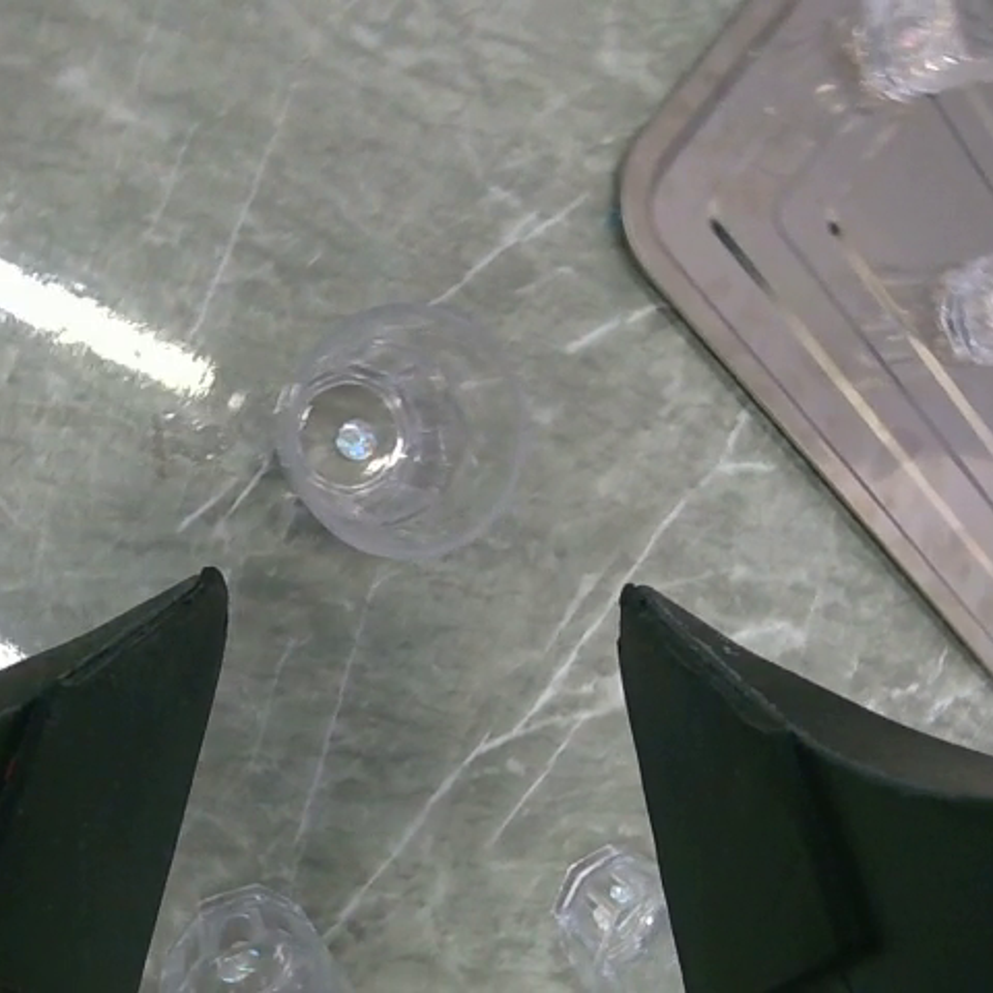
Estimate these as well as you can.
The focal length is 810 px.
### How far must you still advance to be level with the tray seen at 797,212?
225 mm

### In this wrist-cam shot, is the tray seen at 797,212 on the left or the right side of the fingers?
Right

